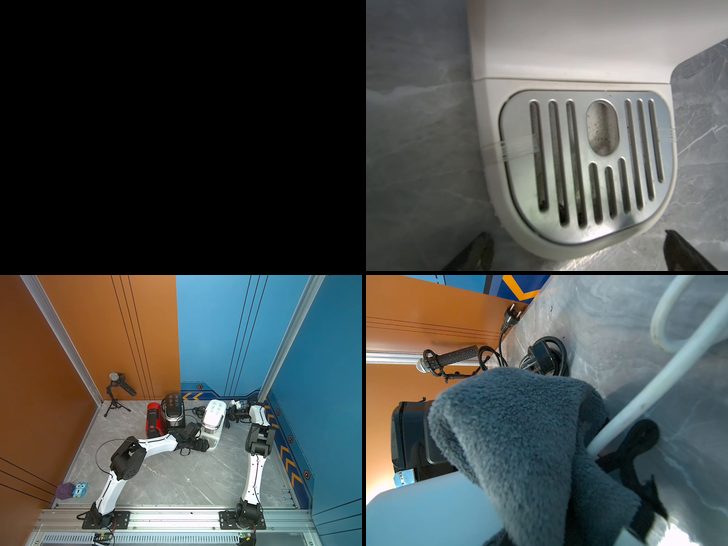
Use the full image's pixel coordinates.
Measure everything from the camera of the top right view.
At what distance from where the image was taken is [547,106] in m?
0.092

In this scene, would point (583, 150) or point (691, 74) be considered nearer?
point (583, 150)

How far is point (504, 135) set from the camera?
0.281 ft

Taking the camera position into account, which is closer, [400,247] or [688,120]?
[400,247]

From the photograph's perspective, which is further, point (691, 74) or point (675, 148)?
point (691, 74)

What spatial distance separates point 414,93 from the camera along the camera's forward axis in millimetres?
103

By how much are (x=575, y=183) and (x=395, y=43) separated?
0.342 ft

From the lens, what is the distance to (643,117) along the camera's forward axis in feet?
0.348

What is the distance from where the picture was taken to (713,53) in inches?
6.69

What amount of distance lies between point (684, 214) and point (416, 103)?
0.625ft

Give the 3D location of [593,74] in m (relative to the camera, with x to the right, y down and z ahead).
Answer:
(0.025, -0.030, 0.099)

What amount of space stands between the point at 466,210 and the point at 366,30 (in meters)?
0.089

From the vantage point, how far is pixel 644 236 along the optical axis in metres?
0.130

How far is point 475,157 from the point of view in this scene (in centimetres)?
10.7

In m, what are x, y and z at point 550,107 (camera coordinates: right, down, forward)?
(0.002, -0.013, 0.094)

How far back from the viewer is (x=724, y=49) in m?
0.176

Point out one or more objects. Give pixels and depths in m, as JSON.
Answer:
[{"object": "metal grate", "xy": [587, 165], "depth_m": 0.094}]

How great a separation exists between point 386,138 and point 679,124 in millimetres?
188
